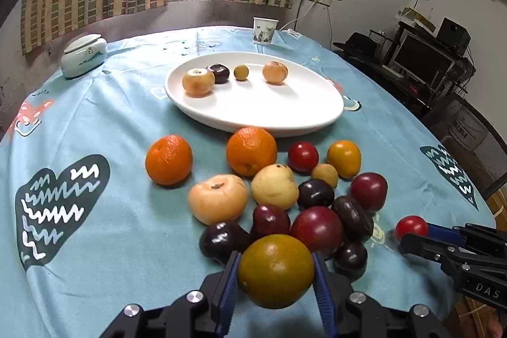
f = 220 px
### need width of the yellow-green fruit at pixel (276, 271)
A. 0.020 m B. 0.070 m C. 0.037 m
C

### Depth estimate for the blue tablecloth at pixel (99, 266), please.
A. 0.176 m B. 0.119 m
B

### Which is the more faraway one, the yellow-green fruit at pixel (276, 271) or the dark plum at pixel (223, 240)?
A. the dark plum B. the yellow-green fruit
A

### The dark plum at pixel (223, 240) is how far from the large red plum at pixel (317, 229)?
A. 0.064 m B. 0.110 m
A

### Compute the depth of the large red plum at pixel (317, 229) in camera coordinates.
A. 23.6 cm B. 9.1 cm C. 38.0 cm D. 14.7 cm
D

